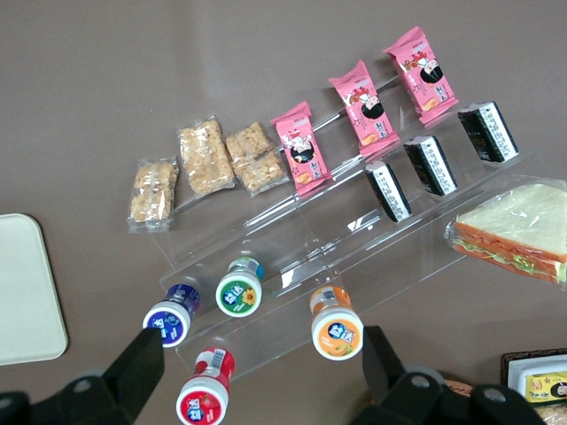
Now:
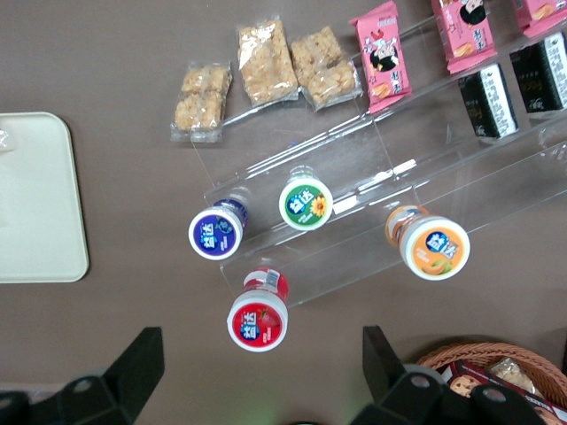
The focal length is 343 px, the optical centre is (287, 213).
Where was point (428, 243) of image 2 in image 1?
[330, 332]
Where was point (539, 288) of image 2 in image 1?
[471, 324]
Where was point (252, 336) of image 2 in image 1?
[198, 417]
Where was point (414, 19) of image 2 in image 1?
[332, 108]
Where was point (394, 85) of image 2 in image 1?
[314, 173]
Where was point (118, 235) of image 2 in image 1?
[92, 312]
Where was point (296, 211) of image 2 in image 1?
[230, 302]
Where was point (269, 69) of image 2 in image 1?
[208, 164]
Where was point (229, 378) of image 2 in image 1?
out of view
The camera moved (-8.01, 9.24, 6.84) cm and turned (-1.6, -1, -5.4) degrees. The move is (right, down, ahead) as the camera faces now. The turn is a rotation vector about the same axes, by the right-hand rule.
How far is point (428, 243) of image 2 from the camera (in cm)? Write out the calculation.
Match in image 1: (330, 332)
Lens distortion: small
With the camera's turn undone = (330, 332) rotated by (1.6, 1, 5.4) degrees = (325, 325)
Parallax in x = 325 − 428 = -103 px
Pixels from centre = 325 − 287 = 38 px
Depth = (focal length × move right − pixels from centre × move ahead) / parallax = (343 × (-8.01) − 38 × 6.84) / (-103) = (-2747.43 − 259.92) / (-103) = -3007.35 / (-103) = 29.2 cm
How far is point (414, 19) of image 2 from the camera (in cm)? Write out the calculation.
Match in image 1: (332, 108)
Lens distortion: small
With the camera's turn undone = (332, 108) rotated by (1.6, 1, 5.4) degrees = (349, 102)
Parallax in y = 102 − 19 = 83 px
Pixels from centre = 102 − 213 = -111 px
Depth = (focal length × move down − pixels from centre × move ahead) / parallax = (343 × 9.24 − (-111) × 6.84) / 83 = (3169.32 − (-759.24)) / 83 = 3928.56 / 83 = 47.3 cm
